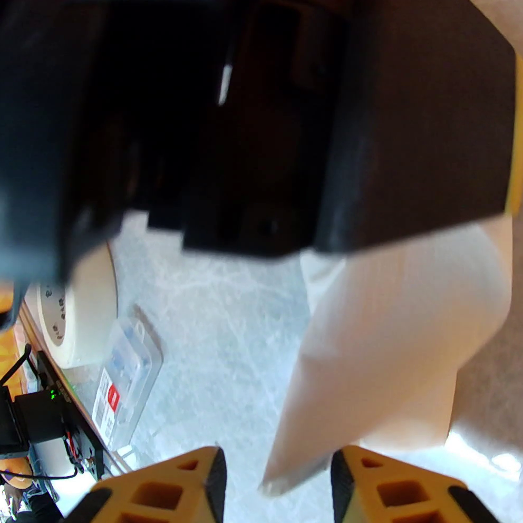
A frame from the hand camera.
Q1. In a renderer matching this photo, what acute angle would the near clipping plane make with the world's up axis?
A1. 51 degrees

